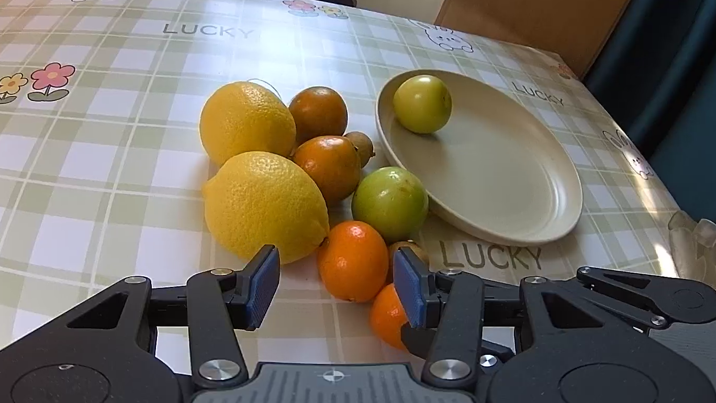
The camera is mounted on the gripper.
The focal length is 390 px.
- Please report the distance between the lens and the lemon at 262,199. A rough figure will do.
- 7 inches
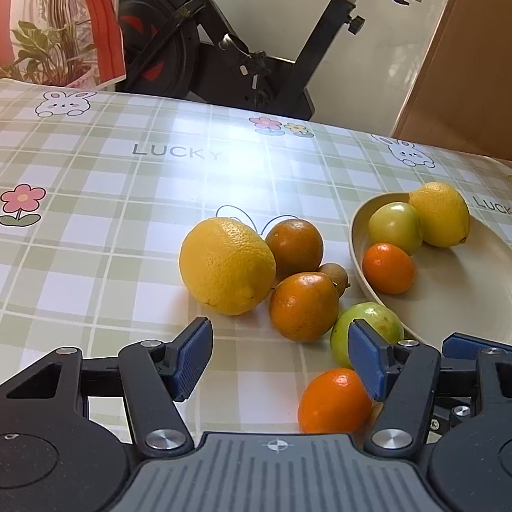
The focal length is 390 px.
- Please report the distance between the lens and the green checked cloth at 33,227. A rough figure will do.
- 10 inches
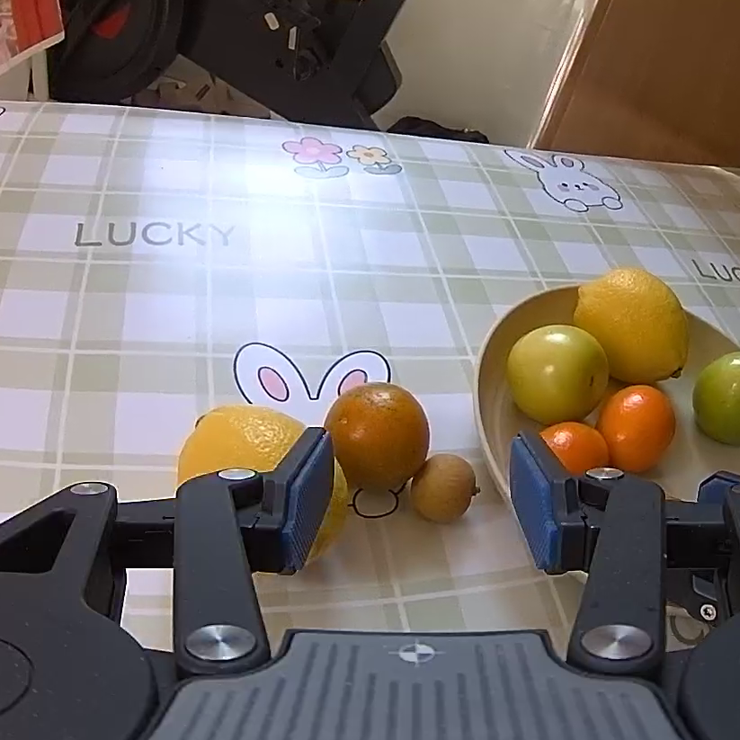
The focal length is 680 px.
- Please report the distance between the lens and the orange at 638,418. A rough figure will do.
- 11 inches
